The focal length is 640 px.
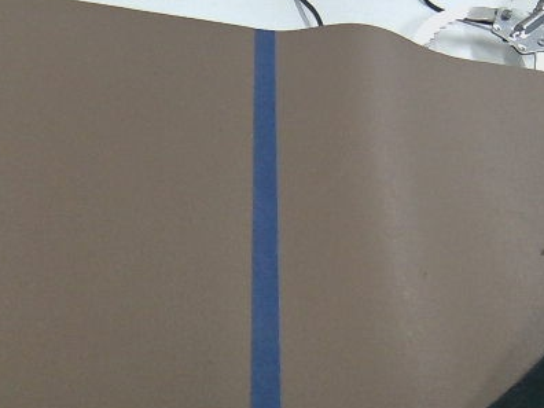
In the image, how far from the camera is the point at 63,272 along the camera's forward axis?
0.735ft

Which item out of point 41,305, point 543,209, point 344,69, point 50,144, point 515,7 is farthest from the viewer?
point 515,7

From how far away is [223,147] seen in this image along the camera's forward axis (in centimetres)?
26.9

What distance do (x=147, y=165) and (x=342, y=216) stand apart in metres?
0.081

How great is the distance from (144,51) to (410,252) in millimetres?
148

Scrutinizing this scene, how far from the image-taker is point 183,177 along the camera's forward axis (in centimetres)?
25.6

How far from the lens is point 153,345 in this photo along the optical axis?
21.5 cm

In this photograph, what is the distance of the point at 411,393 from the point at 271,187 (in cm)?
9.7

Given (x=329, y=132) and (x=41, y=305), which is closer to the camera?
(x=41, y=305)

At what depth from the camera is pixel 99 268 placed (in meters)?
0.227

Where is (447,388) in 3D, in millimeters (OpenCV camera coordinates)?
(62, 66, 225)

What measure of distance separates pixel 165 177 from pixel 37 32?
0.314ft

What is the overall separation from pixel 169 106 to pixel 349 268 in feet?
0.342

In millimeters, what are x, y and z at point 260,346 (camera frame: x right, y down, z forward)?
(-4, 50, 221)

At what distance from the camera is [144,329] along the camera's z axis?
8.57 inches

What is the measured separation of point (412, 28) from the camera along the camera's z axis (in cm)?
51.8

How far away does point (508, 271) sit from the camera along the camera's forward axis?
260 mm

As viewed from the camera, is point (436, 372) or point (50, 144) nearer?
point (436, 372)

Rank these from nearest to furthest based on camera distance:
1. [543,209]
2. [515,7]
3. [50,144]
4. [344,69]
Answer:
[50,144]
[543,209]
[344,69]
[515,7]

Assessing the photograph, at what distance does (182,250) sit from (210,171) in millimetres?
40

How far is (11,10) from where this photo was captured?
29.2 centimetres

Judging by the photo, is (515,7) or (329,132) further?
(515,7)

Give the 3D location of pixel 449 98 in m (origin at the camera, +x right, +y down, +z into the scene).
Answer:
(0.087, -0.052, 0.313)
